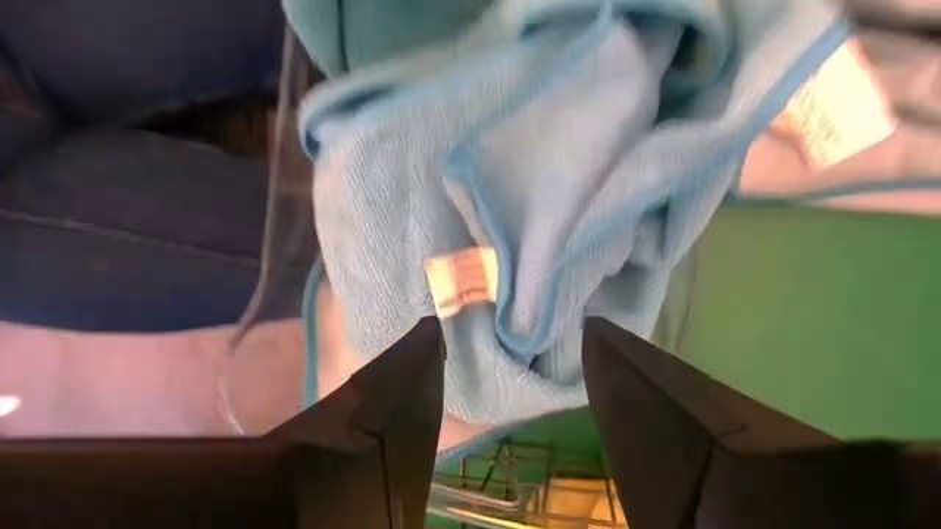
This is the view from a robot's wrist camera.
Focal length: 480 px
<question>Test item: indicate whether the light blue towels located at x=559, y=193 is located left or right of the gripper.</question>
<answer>Right.</answer>
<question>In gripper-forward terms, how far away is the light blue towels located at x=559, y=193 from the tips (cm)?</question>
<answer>6.4 cm.</answer>
